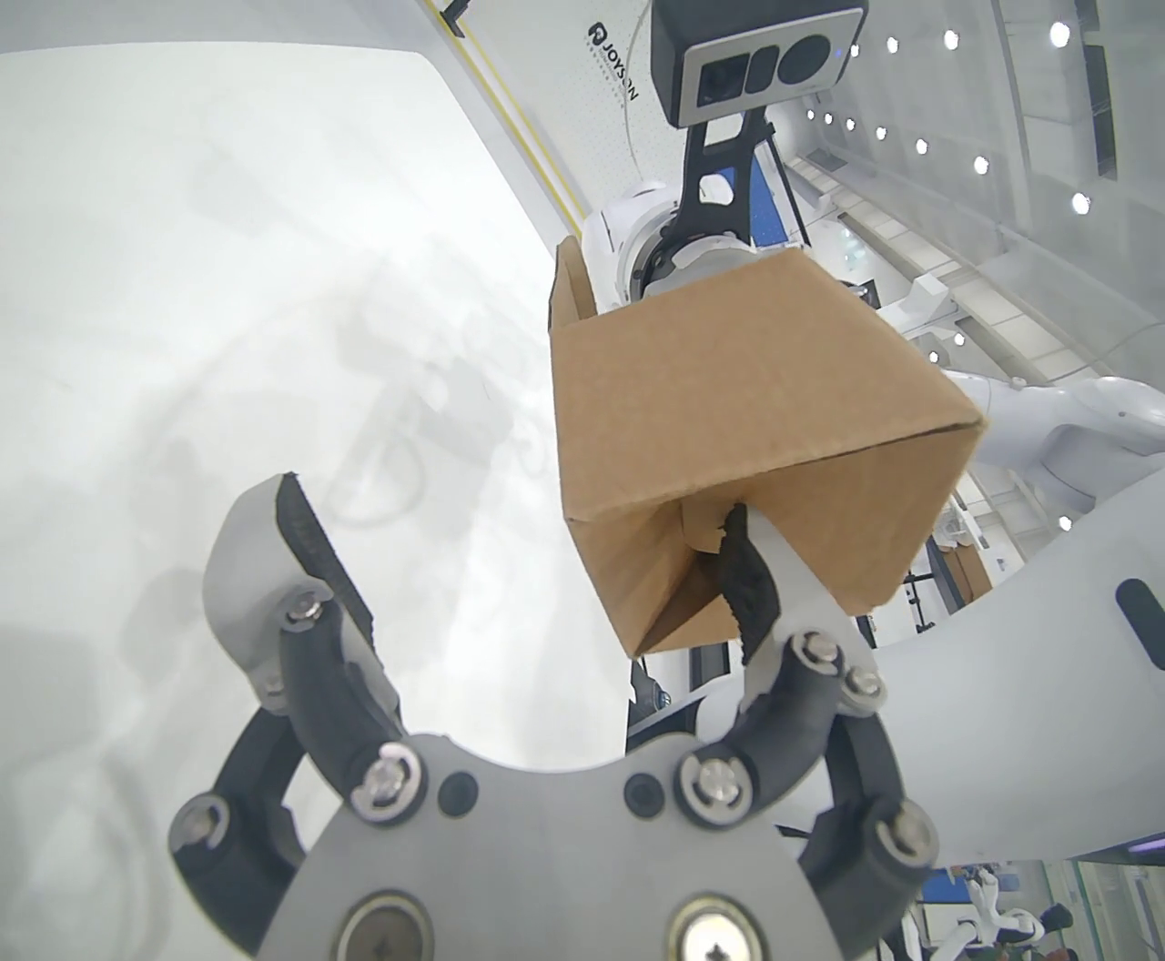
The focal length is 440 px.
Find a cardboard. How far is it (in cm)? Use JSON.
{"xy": [758, 385], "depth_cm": 9.0}
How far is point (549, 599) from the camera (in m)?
0.376
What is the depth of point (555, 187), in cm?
256.5
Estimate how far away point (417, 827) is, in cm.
5.2
